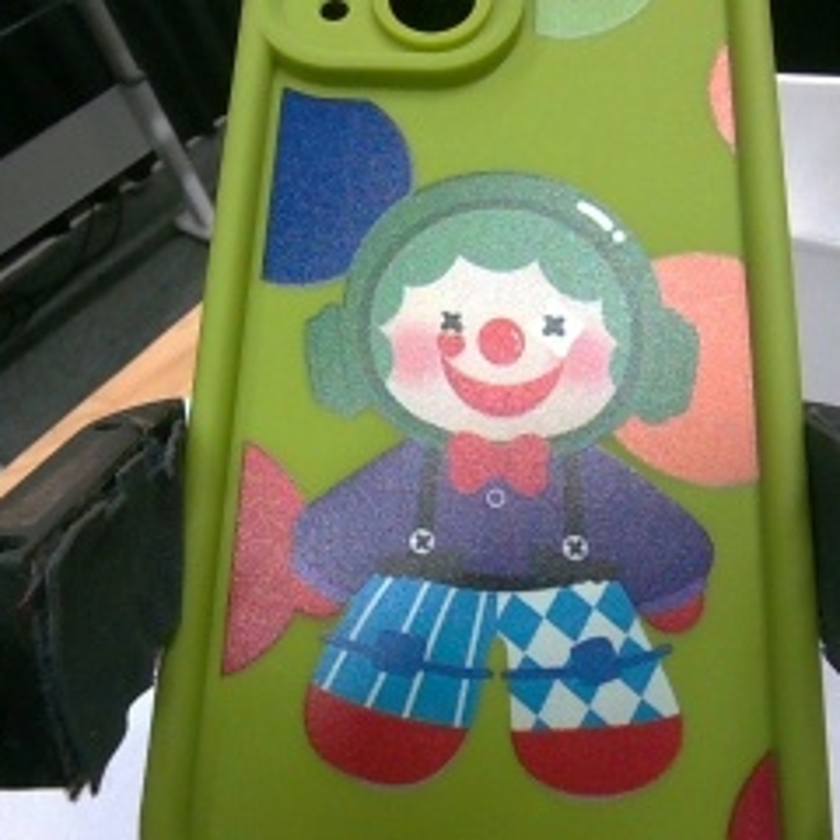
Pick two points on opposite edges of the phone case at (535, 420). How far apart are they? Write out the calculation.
Actual size ≈ 6.8 cm
Edge pixels: (194, 420), (799, 420)
Apparent size = 799 - 194 = 605 px
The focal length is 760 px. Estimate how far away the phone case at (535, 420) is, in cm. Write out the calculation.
Depth = focal length · actual size / apparent size = 760 · 6.8 / 605 = 8.5 cm
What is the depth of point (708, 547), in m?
0.08
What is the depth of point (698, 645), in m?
0.08
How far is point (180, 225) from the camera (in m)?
1.94
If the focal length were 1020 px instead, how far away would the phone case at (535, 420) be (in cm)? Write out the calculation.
Depth = focal length · actual size / apparent size = 1020 · 6.8 / 605 = 11.5 cm
